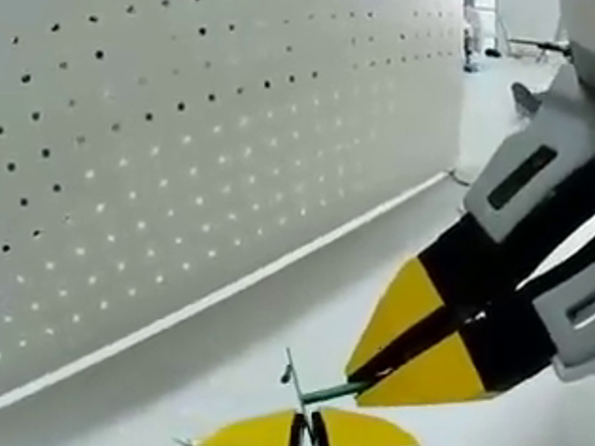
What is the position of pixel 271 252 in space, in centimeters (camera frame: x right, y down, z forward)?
(-2.5, 2.8, 38.4)

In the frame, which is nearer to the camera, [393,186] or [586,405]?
[586,405]

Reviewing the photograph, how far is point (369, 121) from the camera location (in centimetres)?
40.6

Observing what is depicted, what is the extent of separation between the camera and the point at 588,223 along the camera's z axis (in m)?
0.40

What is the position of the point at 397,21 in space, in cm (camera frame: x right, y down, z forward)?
(10.6, -21.4, 37.8)

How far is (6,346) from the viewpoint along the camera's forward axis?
0.24 metres

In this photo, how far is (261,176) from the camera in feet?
1.13

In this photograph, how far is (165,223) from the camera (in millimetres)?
300

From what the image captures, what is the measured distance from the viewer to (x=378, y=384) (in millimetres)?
120

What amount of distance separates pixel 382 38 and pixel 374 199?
183 mm

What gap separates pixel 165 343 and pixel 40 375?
117 millimetres

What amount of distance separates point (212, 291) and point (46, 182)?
17.9 cm

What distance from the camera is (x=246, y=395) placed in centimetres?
26.6

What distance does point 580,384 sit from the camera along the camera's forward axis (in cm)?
22.8

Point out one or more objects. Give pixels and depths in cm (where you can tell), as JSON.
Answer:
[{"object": "green stem", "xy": [331, 392]}, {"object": "plate", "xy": [291, 377]}, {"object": "white pegboard", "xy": [121, 120], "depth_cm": 24.9}]

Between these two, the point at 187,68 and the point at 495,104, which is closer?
the point at 187,68

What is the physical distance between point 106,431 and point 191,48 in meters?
0.28

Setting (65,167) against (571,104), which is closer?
(571,104)
